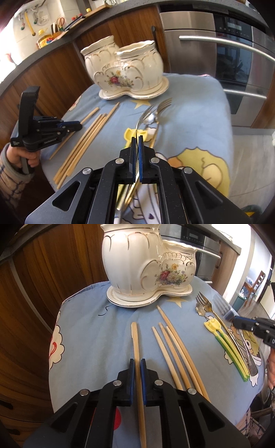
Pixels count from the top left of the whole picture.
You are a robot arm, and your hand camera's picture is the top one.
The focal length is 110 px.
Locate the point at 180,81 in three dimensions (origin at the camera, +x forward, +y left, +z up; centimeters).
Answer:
(24.4, -10.8, 8.1)

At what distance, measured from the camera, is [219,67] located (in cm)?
31.0

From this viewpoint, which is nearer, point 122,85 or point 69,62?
point 122,85

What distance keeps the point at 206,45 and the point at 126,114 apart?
38.6cm

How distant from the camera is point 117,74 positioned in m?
0.199

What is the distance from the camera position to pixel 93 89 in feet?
1.106

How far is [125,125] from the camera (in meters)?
0.201

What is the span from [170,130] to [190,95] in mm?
100

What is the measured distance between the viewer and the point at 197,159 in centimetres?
11.8

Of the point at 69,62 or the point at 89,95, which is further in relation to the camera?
the point at 69,62

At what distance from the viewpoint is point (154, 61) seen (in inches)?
6.73

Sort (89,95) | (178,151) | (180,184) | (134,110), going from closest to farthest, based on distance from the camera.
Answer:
(180,184) → (178,151) → (134,110) → (89,95)

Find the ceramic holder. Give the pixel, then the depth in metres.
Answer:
[125,69], 0.177 metres

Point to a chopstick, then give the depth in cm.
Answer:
[89,115], 24.9 cm

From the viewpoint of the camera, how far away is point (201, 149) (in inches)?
4.93

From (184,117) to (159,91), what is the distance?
0.074 meters

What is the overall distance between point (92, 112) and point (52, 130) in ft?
0.374

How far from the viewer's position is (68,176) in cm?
14.2

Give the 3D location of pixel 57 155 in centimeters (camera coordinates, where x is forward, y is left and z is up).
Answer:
(18.4, 19.2, -9.9)

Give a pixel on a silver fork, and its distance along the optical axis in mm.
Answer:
[143, 114], 195 mm
